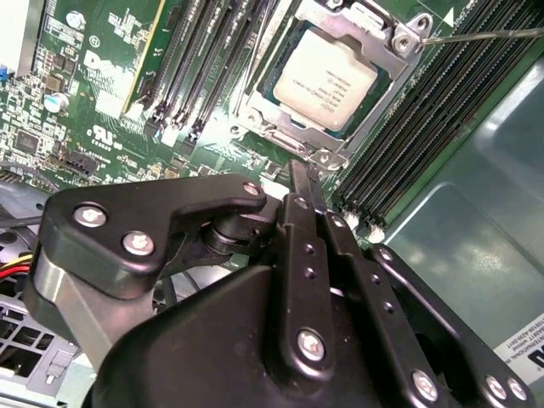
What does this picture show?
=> A black robotic gripper is held over a green computer motherboard with a processor and rows of memory slots.
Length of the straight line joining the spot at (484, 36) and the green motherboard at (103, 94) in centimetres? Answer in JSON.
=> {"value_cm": 18.1}
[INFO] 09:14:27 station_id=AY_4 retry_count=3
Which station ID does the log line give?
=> AY_4
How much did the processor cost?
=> Can't tell from the photo.
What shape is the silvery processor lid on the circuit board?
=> It is roughly square with slightly rounded corners.
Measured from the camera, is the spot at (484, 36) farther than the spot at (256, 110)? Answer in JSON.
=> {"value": false}
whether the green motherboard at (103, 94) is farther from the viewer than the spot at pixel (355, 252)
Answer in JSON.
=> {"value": true}
